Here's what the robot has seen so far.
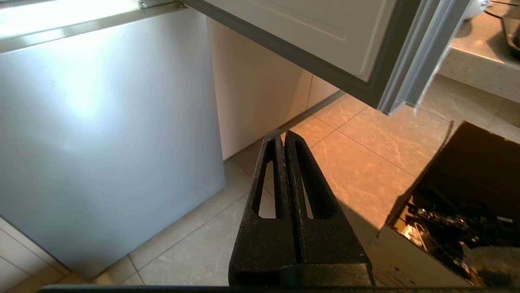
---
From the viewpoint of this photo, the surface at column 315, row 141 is 54 inches away.
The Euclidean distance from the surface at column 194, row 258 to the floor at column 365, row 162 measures 35 inches.
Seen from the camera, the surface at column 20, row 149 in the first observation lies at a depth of 22 inches.
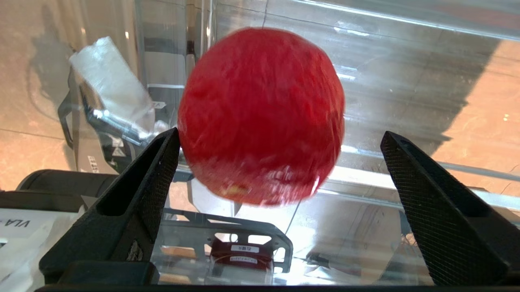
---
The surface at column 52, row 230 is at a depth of 14 inches.
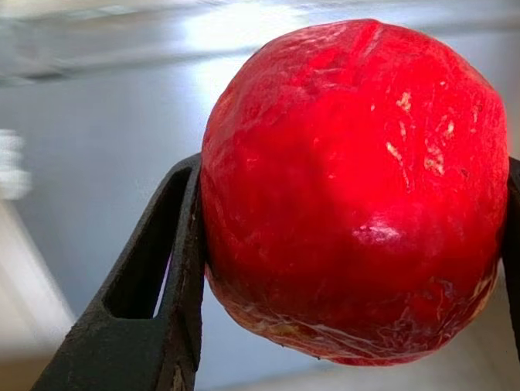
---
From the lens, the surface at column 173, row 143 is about 21 inches away.
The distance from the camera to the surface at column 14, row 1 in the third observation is 17 inches.
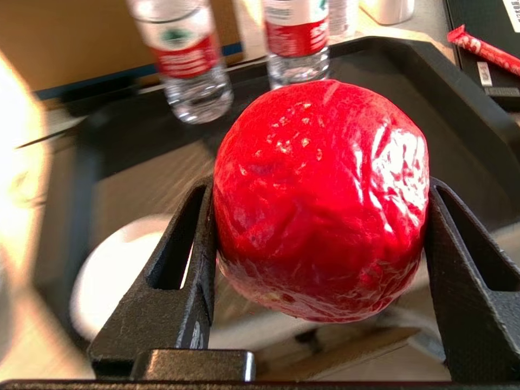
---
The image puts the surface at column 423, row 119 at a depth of 15 inches.
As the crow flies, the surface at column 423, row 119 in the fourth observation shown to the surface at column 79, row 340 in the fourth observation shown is 15 inches.
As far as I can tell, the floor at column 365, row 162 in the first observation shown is 50 inches from the camera.
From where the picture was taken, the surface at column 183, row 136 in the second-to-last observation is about 20 inches away.
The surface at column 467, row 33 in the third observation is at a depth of 20 inches.
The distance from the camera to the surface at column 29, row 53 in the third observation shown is 18 inches.
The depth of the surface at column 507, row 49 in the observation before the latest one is 21 inches.
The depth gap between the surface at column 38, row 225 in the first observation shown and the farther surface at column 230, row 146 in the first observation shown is 19 inches.
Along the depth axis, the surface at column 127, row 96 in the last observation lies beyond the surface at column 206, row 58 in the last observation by 5 inches.
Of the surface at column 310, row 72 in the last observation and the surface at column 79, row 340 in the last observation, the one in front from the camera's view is the surface at column 79, row 340 in the last observation.
